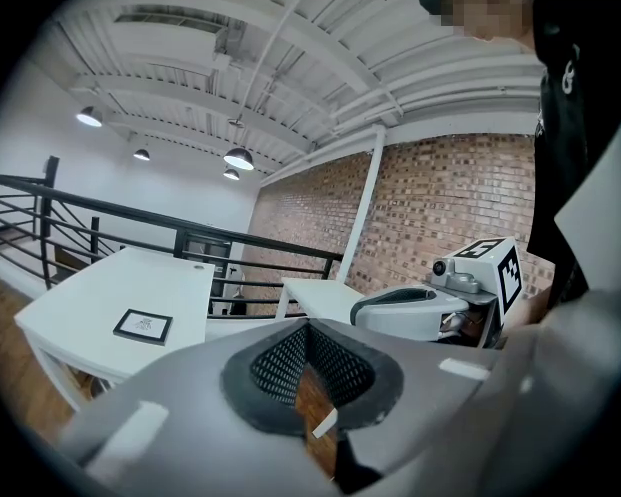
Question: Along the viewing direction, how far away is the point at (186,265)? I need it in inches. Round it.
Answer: 29 inches

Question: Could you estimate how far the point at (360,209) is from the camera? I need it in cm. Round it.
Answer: 149 centimetres

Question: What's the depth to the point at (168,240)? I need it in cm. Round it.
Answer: 388 centimetres

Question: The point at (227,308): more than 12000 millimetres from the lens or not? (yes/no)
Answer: No

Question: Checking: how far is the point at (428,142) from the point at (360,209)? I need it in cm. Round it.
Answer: 99 centimetres

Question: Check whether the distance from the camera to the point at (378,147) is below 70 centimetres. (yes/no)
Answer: No

